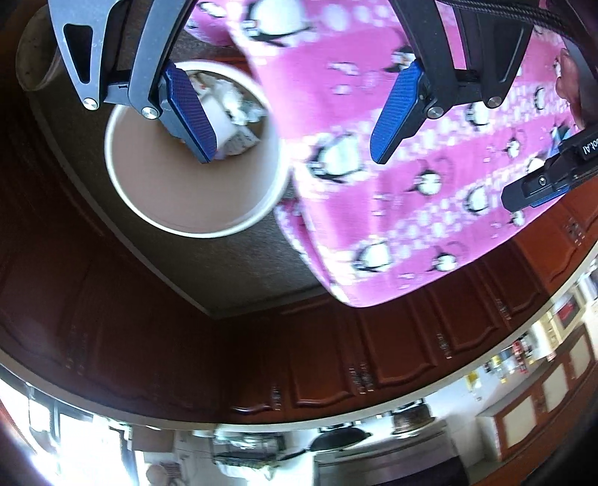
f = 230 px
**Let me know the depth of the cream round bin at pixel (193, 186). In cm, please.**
about 41 cm

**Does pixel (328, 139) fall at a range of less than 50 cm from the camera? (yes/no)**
yes

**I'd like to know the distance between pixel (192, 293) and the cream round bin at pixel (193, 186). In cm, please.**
about 104 cm

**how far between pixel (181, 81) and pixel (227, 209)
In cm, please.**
about 32 cm

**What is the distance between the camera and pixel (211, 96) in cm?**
about 36 cm

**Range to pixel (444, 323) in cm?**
about 89 cm

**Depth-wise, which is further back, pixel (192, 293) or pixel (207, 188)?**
pixel (192, 293)

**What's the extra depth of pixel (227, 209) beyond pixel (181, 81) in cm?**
about 31 cm

